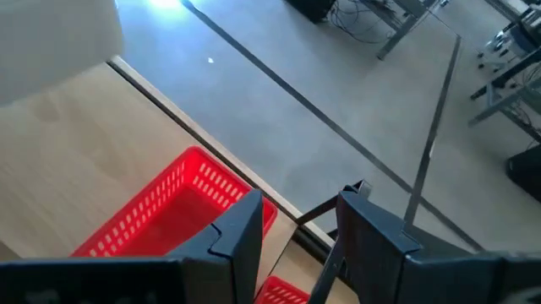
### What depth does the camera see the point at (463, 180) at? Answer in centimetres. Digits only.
228.1

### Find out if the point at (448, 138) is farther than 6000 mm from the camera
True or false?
false

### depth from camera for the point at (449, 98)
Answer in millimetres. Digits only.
3025

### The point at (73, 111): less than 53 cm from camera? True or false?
true

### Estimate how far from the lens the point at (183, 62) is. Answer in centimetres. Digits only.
168.0

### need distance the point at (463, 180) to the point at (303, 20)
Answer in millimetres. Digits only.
2010

